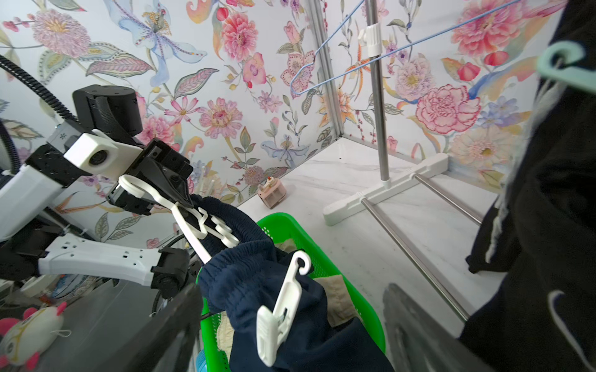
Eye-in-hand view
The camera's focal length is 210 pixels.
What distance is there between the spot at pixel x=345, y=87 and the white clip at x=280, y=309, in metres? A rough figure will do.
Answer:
0.85 m
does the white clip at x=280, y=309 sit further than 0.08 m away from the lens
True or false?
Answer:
true
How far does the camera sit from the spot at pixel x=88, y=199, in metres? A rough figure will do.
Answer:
0.65 m
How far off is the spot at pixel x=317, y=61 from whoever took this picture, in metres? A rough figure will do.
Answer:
0.83 m
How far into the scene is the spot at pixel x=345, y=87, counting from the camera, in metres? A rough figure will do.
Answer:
0.84 m
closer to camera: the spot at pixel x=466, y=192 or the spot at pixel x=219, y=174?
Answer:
the spot at pixel x=466, y=192
